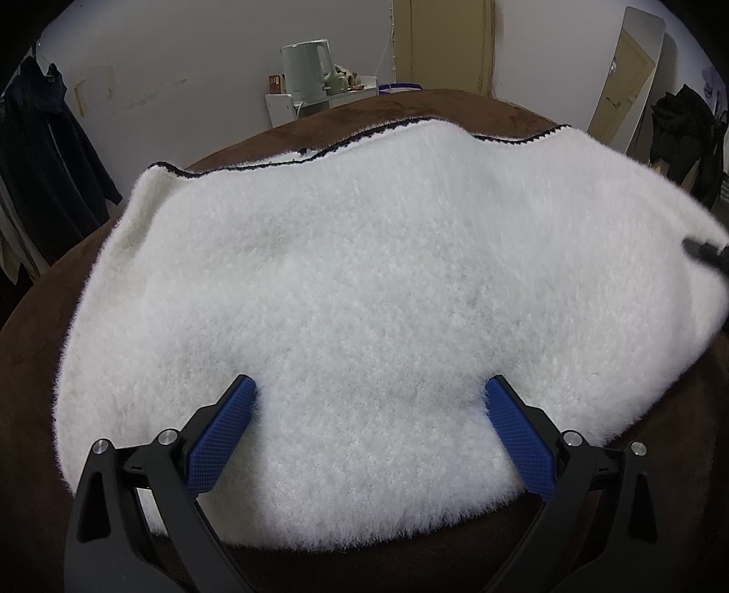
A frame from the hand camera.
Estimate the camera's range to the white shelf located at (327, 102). 90.3 centimeters
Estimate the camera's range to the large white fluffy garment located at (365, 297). 12.5 centimeters
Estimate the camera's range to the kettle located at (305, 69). 75.7 centimeters
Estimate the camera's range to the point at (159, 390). 10.1 centimeters
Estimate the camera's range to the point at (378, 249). 14.0 centimeters
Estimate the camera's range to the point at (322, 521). 7.6 centimeters
